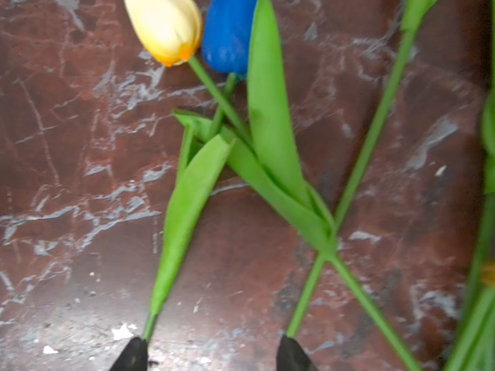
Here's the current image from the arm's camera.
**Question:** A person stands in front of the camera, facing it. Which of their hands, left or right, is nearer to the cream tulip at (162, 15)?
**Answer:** Right

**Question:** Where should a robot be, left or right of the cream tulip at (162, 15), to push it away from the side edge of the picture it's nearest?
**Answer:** Left

